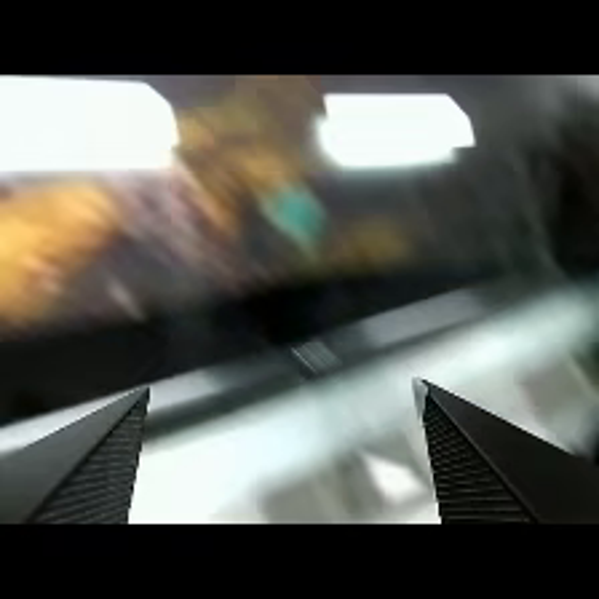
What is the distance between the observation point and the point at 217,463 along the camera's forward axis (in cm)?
37.1

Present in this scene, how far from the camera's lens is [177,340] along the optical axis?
360 mm

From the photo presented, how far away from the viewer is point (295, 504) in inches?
15.85

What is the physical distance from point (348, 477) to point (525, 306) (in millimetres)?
259

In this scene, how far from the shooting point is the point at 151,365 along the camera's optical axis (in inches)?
13.78

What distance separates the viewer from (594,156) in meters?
0.673

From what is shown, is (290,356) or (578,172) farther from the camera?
(578,172)

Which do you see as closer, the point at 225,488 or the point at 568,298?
the point at 225,488

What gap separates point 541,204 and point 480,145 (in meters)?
0.107

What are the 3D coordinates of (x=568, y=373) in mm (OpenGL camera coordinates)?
(279, -61, -620)

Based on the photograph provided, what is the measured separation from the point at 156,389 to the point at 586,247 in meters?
0.502

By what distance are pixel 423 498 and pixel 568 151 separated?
38.6cm

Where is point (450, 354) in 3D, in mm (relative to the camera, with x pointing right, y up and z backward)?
(136, -35, -509)

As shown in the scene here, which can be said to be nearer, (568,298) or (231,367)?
(231,367)

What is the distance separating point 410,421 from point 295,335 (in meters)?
0.124

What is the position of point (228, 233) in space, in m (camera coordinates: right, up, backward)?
(-0.030, 0.045, -0.382)

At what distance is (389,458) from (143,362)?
0.664 ft

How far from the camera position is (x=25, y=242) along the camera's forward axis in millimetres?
311

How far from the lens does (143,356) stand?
34.7 cm

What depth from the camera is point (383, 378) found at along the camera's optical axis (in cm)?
45.9

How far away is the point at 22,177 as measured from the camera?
1.012ft
